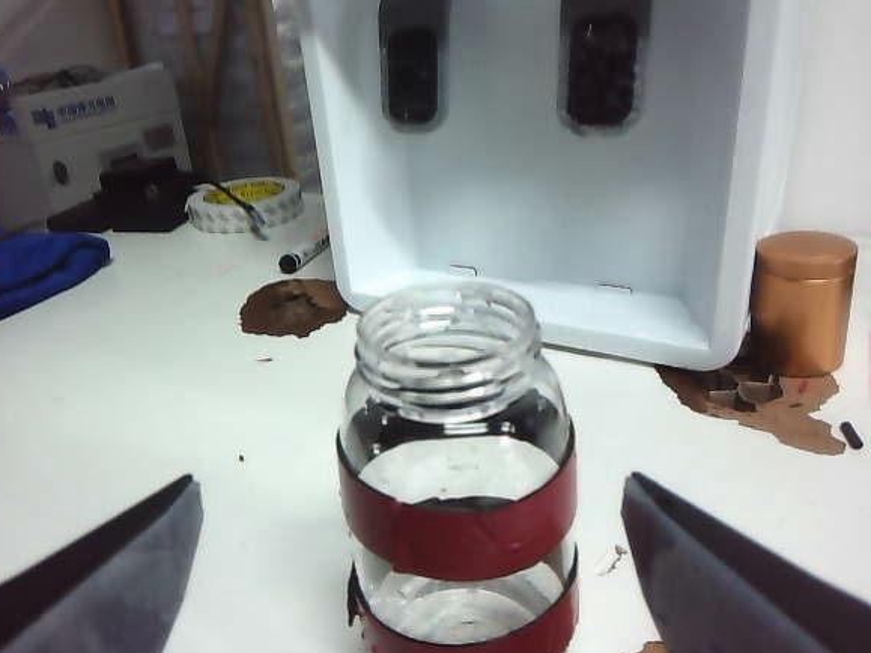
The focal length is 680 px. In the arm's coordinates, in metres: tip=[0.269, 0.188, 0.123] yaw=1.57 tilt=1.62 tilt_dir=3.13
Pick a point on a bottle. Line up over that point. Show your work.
Bottle: pixel (458, 465)
Spot straight below the gripper: below the picture
Gap right in the picture ~ 0.020 m
Gap up in the picture ~ 0.054 m
Picture right, in the arm's axes = (cos(yaw), sin(yaw)) = (cos(1.57), sin(1.57)) = (0.001, 1.000)
Picture up, in the arm's axes = (-sin(yaw), cos(yaw)) = (-1.000, 0.001)
Move = gap right * picture right + gap up * picture up = 0.020 * (0.001, 1.000) + 0.054 * (-1.000, 0.001) = (-0.054, 0.020) m
Goal = tip + move = (0.269, 0.188) + (-0.054, 0.020) = (0.215, 0.208) m
Length of the move = sqrt((-0.054)**2 + 0.020**2) = 0.058 m
Lined up before moving (within 0.02 m)? 0.058 >= 0.02, so no
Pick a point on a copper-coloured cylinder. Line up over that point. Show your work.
Copper-coloured cylinder: pixel (804, 303)
Spot straight below the gripper: below the picture
Gap right in the picture ~ 0.204 m
Gap up in the picture ~ 0.244 m
Picture right, in the arm's axes = (cos(yaw), sin(yaw)) = (cos(1.57), sin(1.57)) = (0.001, 1.000)
Picture up, in the arm's axes = (-sin(yaw), cos(yaw)) = (-1.000, 0.001)
Move = gap right * picture right + gap up * picture up = 0.204 * (0.001, 1.000) + 0.244 * (-1.000, 0.001) = (-0.244, 0.204) m
Goal = tip + move = (0.269, 0.188) + (-0.244, 0.204) = (0.025, 0.392) m
Length of the move = sqrt((-0.244)**2 + 0.204**2) = 0.318 m
Lined up before moving (within 0.02 m)? 0.318 >= 0.02, so no
